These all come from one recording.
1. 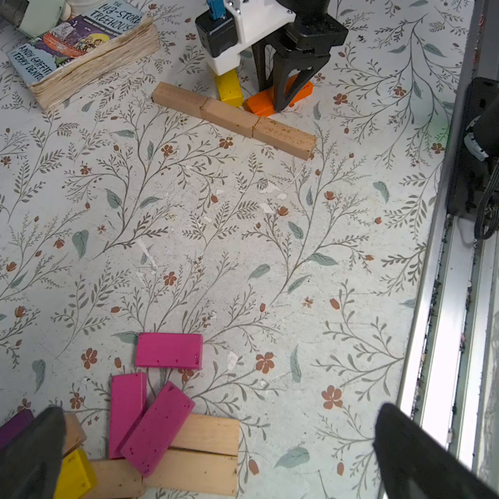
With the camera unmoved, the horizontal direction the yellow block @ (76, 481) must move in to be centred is right.
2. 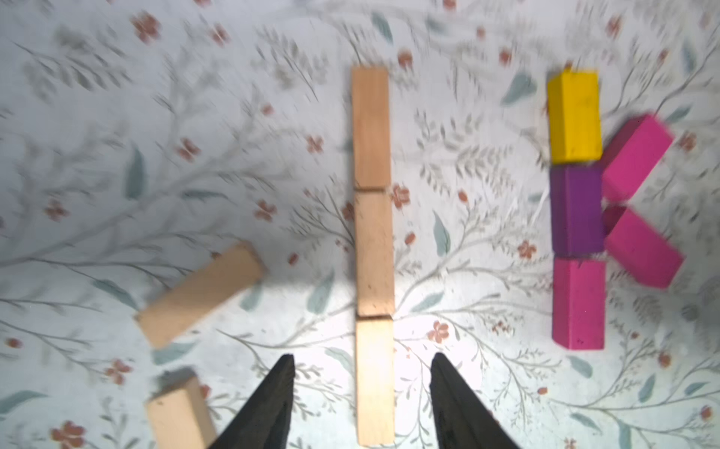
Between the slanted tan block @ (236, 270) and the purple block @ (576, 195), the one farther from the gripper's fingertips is the purple block.
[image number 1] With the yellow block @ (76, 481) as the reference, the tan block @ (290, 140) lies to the right in the picture.
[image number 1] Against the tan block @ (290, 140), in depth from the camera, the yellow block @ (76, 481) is closer.
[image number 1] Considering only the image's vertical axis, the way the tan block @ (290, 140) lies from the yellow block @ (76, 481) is up.
